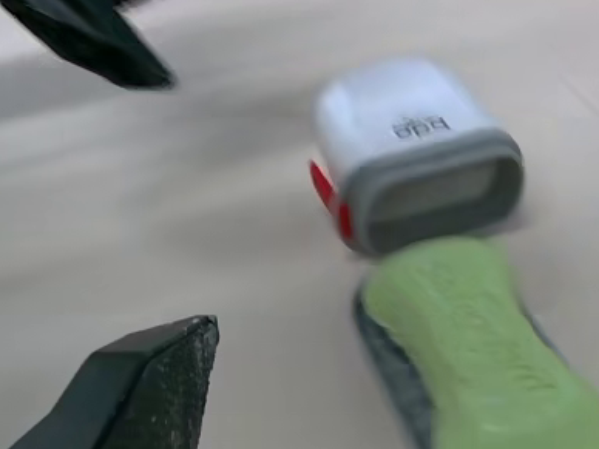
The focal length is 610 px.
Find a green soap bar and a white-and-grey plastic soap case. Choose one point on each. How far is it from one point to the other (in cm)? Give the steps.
Green soap bar: pixel (522, 428), depth: about 15.3 cm
White-and-grey plastic soap case: pixel (423, 165), depth: about 20.7 cm
Difference in the image plane: about 8.0 cm
Depth difference = 20.7 - 15.3 = 5.4 cm
Distance = sqrt(difference in the image plane^2 + depth difference^2) = sqrt(8.0^2 + 5.4^2) = 9.7 cm
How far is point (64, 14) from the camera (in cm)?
20.5
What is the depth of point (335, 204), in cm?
21.7
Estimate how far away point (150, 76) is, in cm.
21.8
